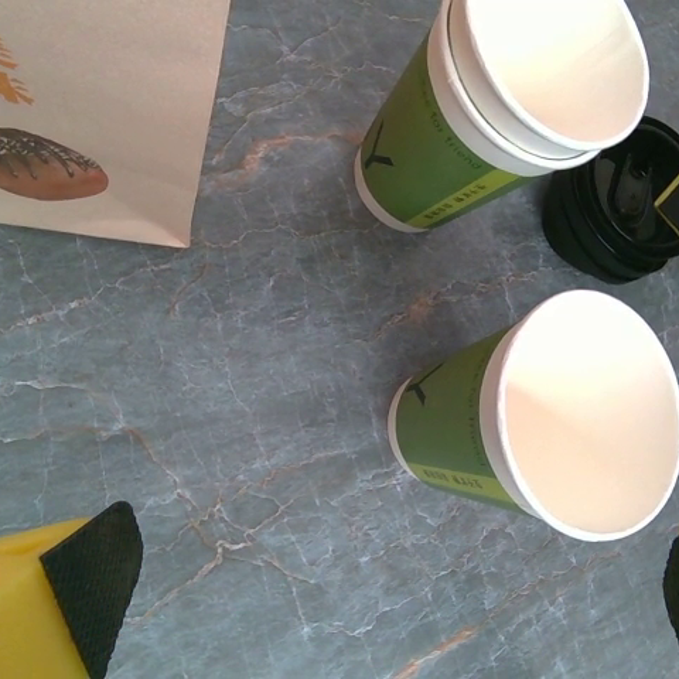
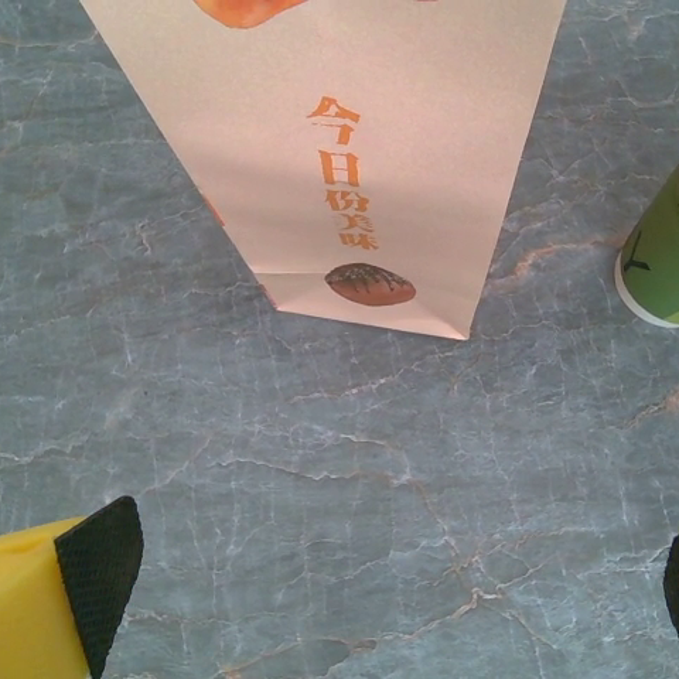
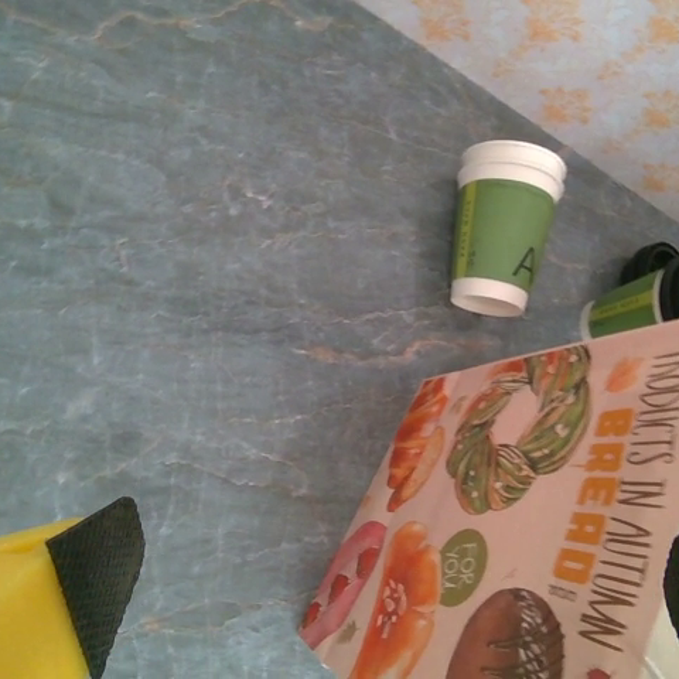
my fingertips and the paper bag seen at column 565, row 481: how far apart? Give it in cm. About 17.9cm
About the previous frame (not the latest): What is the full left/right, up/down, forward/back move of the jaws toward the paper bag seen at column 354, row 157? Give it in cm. Left 1.3cm / up 4.8cm / forward 10.8cm
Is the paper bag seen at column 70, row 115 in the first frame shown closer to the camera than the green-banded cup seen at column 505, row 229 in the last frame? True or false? True
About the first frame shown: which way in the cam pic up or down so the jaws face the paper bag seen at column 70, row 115 Up
